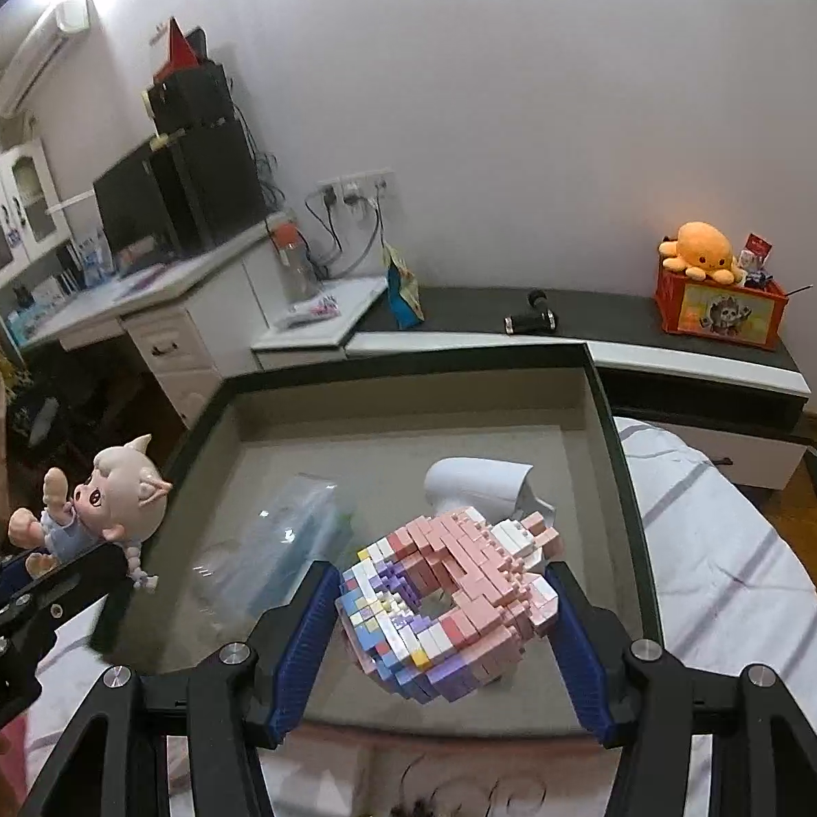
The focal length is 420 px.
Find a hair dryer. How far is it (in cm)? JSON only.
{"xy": [479, 479], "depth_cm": 18.1}
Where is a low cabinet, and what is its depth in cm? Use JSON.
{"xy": [706, 359], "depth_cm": 81.3}
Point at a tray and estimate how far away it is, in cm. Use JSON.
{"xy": [610, 434], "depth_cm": 21.1}
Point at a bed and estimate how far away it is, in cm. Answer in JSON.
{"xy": [720, 544], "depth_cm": 20.3}
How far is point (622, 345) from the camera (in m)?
0.883
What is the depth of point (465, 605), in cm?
9.7
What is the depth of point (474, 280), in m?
1.177
